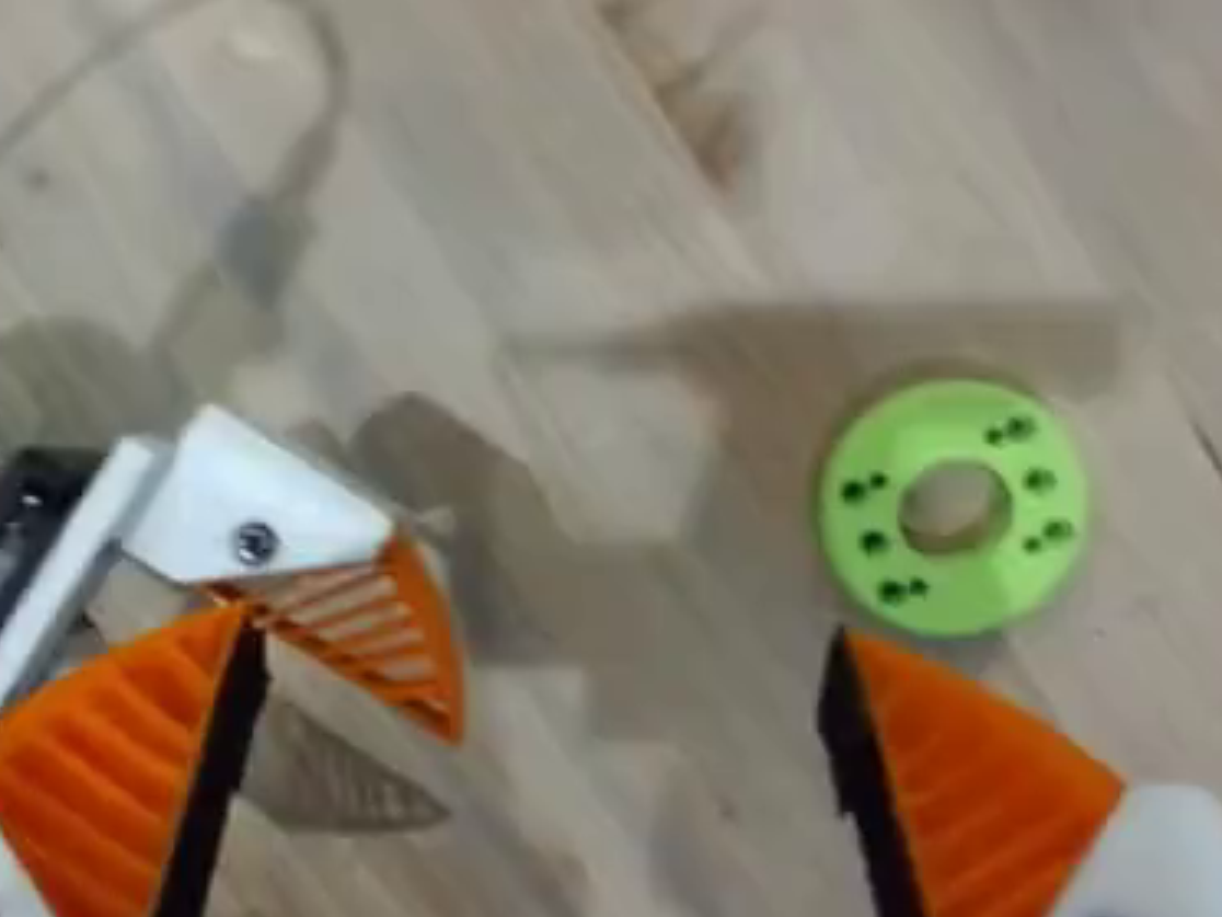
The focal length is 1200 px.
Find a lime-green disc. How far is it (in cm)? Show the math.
Location: (947, 422)
Opposite edges: (831, 568), (1072, 447)
Apparent size = sqrt((1072 - 831)^2 + (568 - 447)^2) = 270 px
True size: about 8.8 cm
Depth = focal length * true size / apparent size = 1200 * 8.8 / 270 = 39.1 cm
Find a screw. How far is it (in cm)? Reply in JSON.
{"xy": [254, 540], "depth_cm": 27.9}
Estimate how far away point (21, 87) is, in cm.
43.8
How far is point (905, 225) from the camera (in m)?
0.41
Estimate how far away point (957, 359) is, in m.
0.42
